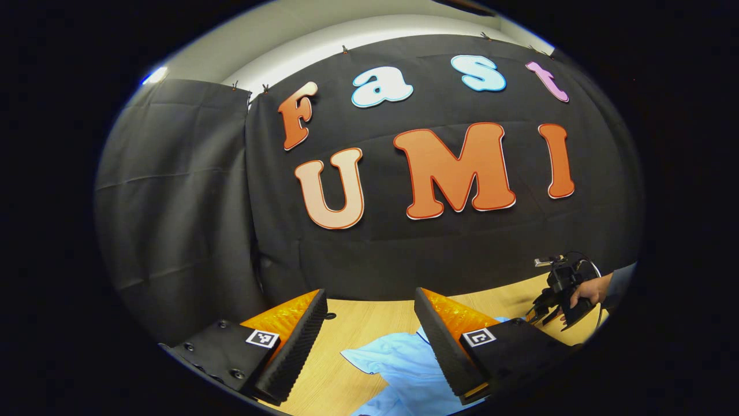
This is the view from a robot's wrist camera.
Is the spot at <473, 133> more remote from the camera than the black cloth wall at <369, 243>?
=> no
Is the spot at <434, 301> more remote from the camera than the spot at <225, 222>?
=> no
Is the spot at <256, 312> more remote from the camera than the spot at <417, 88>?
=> yes
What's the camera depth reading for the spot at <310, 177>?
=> 69.6 cm
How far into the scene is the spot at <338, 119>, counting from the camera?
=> 62.2 cm
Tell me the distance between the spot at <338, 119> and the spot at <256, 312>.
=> 99.5 cm
